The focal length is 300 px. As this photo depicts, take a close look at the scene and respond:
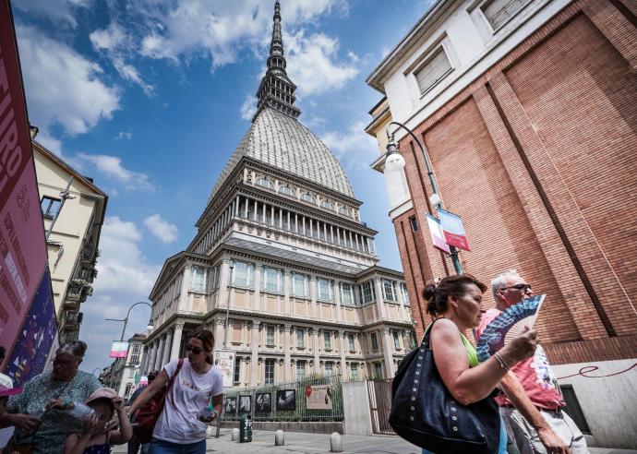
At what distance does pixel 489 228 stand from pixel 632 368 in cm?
532

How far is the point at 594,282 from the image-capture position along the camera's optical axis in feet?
25.8

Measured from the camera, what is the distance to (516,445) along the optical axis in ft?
9.12

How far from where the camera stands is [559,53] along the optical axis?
33.5 ft

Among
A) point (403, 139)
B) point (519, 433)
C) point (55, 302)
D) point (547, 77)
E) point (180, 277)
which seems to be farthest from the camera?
point (180, 277)

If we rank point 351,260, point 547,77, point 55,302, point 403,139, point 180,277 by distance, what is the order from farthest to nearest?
point 351,260, point 180,277, point 55,302, point 403,139, point 547,77

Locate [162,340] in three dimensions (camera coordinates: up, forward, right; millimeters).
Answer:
(-12590, 33469, -17420)

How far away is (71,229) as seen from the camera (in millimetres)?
21078

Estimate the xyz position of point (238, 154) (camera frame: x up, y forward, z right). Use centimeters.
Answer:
(1345, 5581, -1482)

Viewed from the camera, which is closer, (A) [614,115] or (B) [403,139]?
(A) [614,115]

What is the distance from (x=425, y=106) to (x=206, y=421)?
48.6 ft

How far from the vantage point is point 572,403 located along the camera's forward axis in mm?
7289

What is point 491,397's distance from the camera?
1873 mm

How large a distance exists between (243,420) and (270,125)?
193ft

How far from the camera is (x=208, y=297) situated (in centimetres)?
3053

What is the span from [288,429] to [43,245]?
15944mm

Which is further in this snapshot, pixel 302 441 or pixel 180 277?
pixel 180 277

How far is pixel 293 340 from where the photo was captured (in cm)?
3064

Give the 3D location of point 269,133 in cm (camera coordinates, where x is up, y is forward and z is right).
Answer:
(1865, 5984, -983)

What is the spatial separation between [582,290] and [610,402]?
268cm

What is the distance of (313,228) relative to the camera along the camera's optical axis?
47.1 meters

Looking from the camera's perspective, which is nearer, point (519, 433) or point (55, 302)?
point (519, 433)

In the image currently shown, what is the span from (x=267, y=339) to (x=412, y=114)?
2399cm
